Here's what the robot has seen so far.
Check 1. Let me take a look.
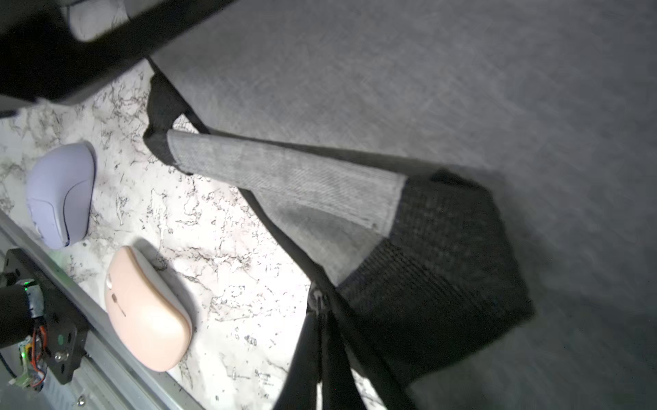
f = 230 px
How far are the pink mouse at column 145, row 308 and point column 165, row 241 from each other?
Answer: 5.3 cm
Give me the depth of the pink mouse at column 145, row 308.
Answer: 18.1 cm
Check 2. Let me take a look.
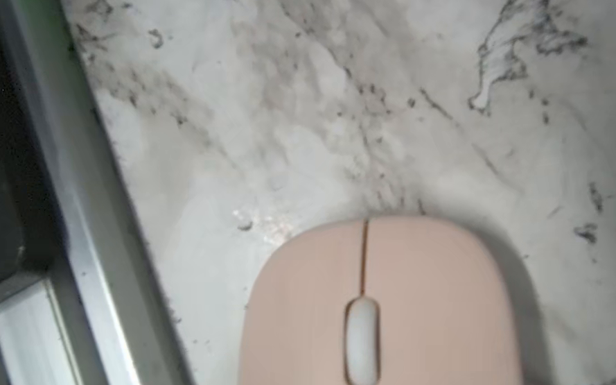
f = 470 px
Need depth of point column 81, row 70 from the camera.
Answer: 15.0 cm
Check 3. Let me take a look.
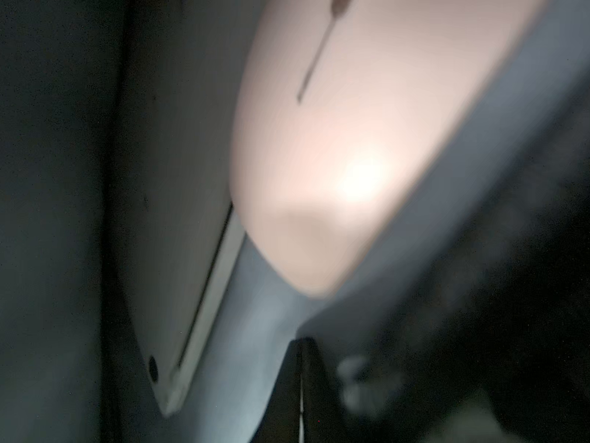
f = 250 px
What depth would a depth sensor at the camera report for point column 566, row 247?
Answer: 4.9 cm
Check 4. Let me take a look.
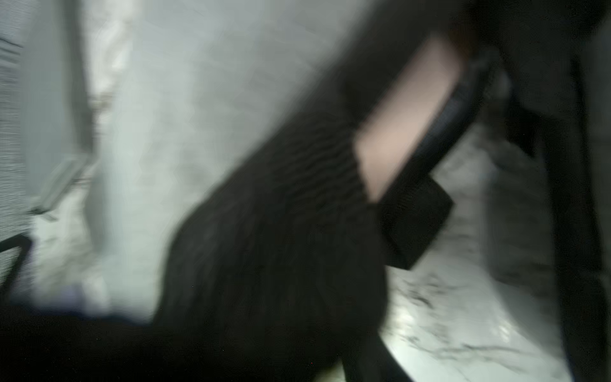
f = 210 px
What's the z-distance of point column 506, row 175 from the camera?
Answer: 10.6 cm
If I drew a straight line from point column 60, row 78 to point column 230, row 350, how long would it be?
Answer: 52.0 cm
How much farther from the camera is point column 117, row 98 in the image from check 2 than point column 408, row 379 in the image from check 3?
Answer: 6.8 cm
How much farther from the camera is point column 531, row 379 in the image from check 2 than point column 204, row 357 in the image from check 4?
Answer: 2.1 cm
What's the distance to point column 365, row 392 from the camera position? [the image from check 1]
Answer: 13.8 cm
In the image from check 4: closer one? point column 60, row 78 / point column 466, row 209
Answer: point column 466, row 209
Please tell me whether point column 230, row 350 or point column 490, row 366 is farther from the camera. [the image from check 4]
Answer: point column 490, row 366
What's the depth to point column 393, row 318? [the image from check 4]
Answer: 12.9 cm
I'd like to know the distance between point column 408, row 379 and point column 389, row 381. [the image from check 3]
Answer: 0.6 cm
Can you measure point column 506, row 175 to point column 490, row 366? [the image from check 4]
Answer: 9.0 cm
